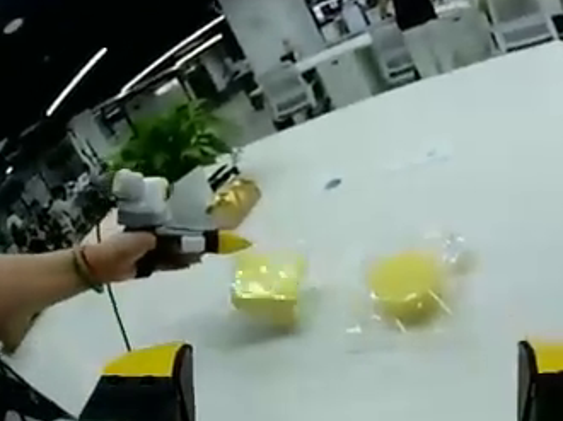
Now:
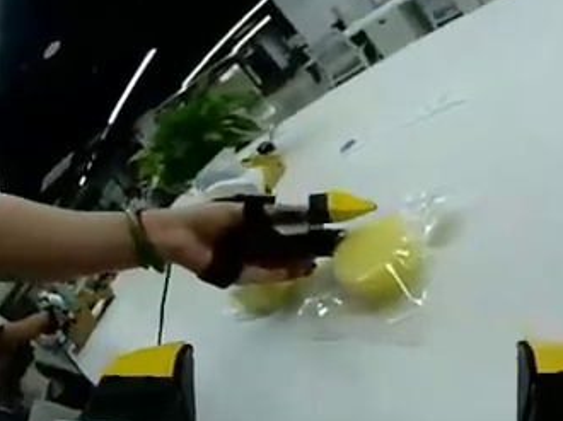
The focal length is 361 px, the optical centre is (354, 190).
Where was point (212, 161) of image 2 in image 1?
[184, 177]
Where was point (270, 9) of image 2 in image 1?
[223, 29]
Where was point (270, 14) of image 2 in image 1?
[221, 34]
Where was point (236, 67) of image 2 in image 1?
[175, 81]
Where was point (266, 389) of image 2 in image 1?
[301, 400]
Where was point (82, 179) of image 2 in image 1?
[9, 169]
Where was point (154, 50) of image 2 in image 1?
[104, 50]
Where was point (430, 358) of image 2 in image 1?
[470, 359]
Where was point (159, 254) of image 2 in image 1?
moved
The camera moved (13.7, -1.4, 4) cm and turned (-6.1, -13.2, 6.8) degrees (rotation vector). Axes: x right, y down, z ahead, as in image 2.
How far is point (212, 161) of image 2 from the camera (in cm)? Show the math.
Same point in image 1: (184, 177)
Lens distortion: too large to triangulate
Estimated depth ≈ 92.4 cm
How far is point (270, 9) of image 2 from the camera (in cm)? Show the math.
Same point in image 1: (223, 29)
Lens distortion: too large to triangulate
Estimated depth ≈ 525.9 cm
